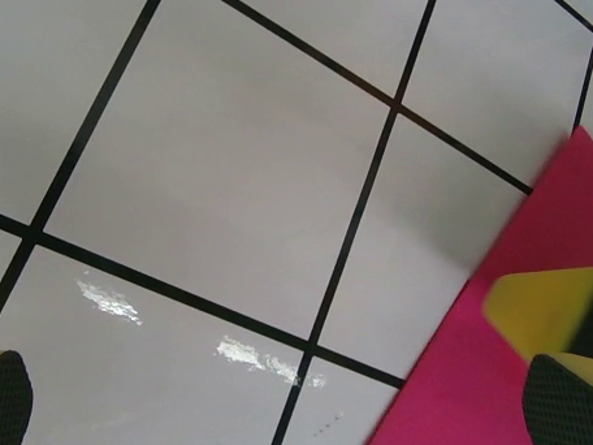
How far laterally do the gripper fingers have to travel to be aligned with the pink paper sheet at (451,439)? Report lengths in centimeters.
Something like 7.1 centimeters right.
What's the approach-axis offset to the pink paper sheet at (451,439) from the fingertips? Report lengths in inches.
Looks like 2.7 inches.
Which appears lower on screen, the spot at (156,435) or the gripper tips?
The spot at (156,435) is lower in the photo.
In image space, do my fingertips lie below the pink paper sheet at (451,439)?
No.
